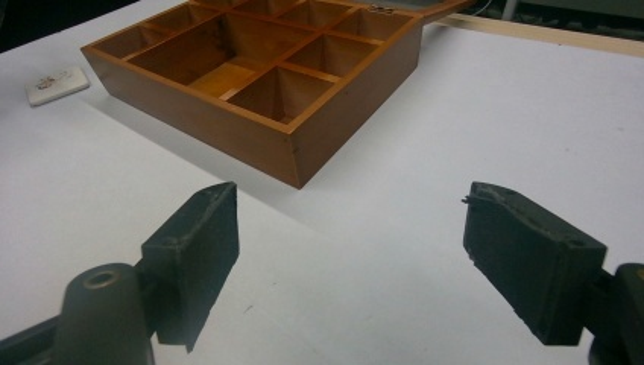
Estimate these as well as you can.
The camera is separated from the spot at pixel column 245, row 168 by 253 millimeters.
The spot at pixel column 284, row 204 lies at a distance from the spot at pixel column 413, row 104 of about 150 millimeters.
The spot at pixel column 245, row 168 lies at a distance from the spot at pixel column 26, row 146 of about 214 millimeters.
